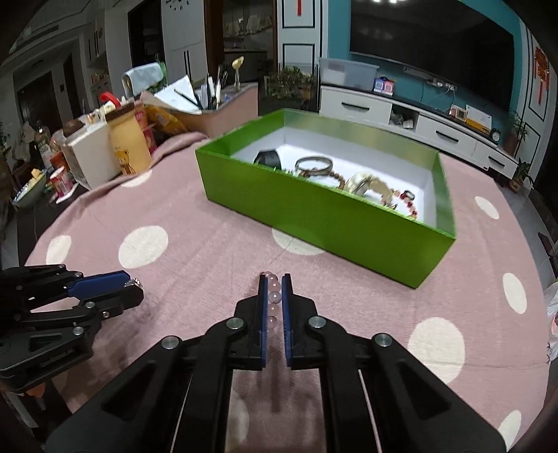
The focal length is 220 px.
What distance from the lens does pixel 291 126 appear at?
1.176 ft

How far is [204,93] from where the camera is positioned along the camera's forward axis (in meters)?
0.42

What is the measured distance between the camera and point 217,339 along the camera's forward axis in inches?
2.46

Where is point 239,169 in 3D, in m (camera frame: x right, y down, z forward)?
(-0.036, -0.056, 0.204)

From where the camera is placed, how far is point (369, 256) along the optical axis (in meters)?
0.18

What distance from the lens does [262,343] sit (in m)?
0.07

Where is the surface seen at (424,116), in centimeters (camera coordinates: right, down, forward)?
(118.0, -87.3, 124.1)

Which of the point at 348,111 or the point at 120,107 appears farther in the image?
the point at 348,111

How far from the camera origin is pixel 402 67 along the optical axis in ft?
4.12

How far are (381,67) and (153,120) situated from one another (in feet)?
6.40

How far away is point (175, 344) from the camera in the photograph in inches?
2.22

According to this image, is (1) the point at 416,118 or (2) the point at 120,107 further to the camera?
(1) the point at 416,118

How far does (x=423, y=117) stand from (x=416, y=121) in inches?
3.04

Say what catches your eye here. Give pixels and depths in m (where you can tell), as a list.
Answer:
- TV cabinet [419,129]: 1.335 m
- pink bead bracelet [273,296]
- green box [324,216]: 0.182 m

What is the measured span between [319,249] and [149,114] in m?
0.46

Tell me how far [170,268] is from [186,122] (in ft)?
1.20

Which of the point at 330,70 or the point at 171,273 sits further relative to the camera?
the point at 330,70

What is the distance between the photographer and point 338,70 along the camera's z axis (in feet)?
4.38
